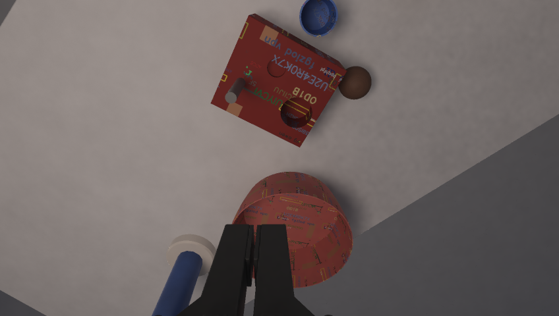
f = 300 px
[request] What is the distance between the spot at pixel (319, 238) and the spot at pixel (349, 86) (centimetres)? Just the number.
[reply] 28
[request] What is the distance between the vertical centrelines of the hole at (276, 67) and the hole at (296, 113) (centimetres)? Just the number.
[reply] 6
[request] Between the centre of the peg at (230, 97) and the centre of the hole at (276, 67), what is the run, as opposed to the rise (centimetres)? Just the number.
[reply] 5
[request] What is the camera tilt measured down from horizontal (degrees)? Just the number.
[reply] 63
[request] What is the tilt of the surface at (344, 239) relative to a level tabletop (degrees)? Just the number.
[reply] 82
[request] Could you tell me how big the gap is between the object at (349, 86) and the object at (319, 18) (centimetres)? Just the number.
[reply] 6
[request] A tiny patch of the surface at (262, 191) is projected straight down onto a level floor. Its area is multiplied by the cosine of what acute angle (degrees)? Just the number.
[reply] 83
